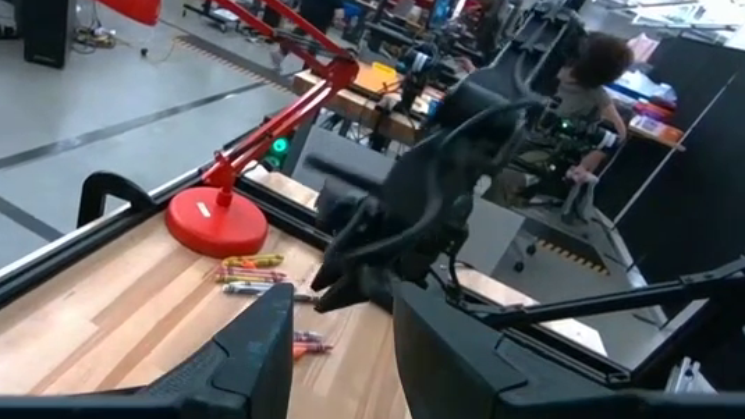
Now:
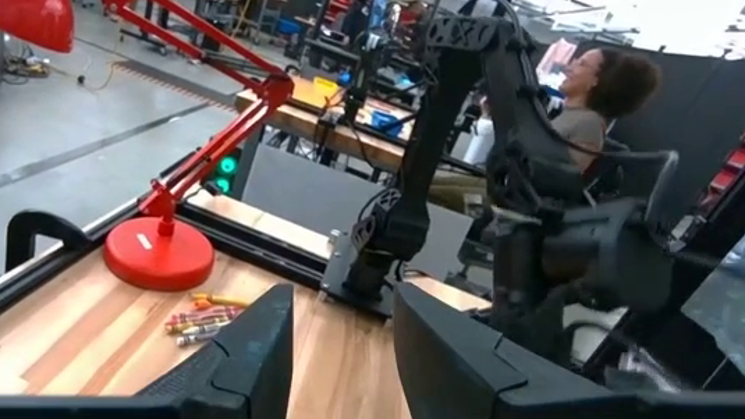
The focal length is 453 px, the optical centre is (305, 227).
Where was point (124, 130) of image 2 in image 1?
[181, 103]
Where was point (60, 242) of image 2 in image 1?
[128, 204]
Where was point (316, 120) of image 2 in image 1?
[373, 105]
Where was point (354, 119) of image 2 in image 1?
[410, 106]
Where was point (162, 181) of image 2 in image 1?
[224, 154]
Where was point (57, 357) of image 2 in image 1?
[123, 307]
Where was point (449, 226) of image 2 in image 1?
[500, 222]
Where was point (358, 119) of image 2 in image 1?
[414, 107]
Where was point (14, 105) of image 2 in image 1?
[81, 73]
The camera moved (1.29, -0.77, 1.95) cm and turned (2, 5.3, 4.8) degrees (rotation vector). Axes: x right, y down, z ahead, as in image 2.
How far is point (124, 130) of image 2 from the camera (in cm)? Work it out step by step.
Match in image 1: (181, 103)
Lens distortion: small
Without the rotation = (181, 103) rotated by (-2, -5.3, -4.8) degrees = (126, 129)
Parallax in x = 126 − 124 = 2 px, too small to triangulate
Depth by eye ≈ 344.7 cm
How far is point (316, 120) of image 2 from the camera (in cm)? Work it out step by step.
Match in image 1: (373, 105)
Lens distortion: small
Without the rotation = (373, 105) rotated by (-2, -5.3, -4.8) degrees = (321, 119)
Parallax in x = 321 − 316 = 5 px, too small to triangulate
Depth by eye ≈ 174.5 cm
